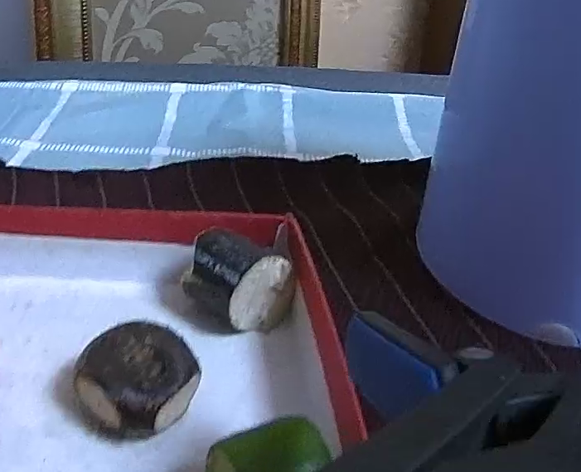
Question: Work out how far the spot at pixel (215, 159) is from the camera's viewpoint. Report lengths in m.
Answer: 0.360 m

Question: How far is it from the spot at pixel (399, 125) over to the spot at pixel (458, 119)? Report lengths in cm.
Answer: 18.8 cm

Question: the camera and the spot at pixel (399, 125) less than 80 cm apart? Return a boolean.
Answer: true

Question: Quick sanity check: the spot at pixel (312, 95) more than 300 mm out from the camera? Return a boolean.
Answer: true

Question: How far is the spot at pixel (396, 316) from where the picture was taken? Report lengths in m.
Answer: 0.270 m

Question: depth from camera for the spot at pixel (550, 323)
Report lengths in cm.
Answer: 25.9 cm

